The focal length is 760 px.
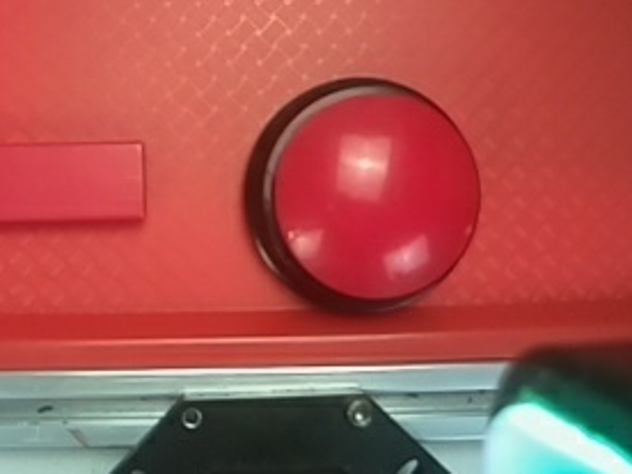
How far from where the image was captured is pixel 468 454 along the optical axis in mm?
300

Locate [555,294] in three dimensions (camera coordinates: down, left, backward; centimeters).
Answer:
(2.2, -9.2, -30.5)

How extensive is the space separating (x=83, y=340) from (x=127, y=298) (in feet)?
0.076

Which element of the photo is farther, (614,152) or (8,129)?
(614,152)

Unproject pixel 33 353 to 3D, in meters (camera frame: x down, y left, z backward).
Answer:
(0.043, 0.101, -0.264)

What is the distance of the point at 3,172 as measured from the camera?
266mm

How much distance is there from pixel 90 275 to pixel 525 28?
0.194 m

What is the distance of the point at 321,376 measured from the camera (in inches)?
11.31

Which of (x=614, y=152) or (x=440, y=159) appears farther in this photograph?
(x=614, y=152)

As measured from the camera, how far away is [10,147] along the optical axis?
0.267m

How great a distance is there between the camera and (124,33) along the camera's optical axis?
0.280 metres

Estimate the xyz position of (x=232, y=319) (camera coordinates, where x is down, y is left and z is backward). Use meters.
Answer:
(0.031, 0.031, -0.283)

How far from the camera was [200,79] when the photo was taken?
0.284 metres

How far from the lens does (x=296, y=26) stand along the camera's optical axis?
0.289 metres

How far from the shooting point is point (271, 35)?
0.288 meters

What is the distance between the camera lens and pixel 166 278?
0.283 m

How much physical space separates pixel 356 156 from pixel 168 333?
0.304 feet

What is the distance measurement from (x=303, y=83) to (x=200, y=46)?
0.042 m

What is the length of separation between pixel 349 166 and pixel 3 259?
133mm
